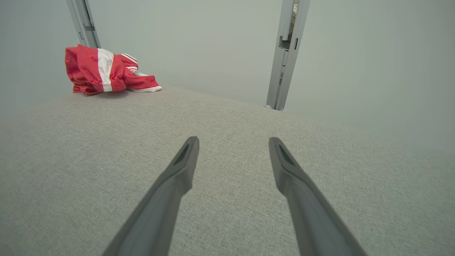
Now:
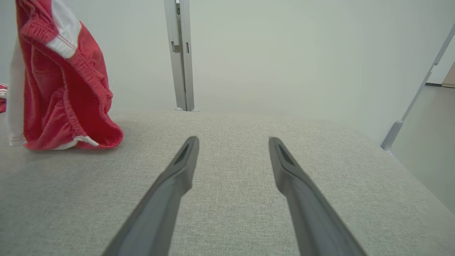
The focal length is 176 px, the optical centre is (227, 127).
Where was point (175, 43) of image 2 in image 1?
[284, 38]
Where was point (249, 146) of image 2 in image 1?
[385, 179]
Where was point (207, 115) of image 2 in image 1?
[317, 124]
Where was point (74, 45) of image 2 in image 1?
moved
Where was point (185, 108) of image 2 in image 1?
[274, 107]
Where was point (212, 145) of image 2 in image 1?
[336, 166]
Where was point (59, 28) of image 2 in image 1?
moved
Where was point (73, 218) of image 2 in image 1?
[202, 210]
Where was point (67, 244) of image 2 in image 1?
[198, 238]
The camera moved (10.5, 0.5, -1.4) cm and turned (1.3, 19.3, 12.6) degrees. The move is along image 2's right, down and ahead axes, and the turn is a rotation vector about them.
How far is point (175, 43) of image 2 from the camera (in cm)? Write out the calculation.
Match in image 1: (284, 38)
Lens distortion: small
Without the rotation = (284, 38) rotated by (-1.3, -19.3, -12.6) degrees = (204, 42)
Shift in x = 204 - 175 = 29 px
Pixels from centre = 204 - 227 = -23 px
Depth = (focal length * move right - pixels from centre * move ahead) / shift = (176 * 10.5 - (-23) * (-1.4)) / 29 = (1848 - 32.2) / 29 = 1815.8 / 29 = 62.6 cm
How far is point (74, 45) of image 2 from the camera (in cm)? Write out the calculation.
Match in image 1: it moved, so can't triangulate
Estimated depth ≈ 19.7 cm
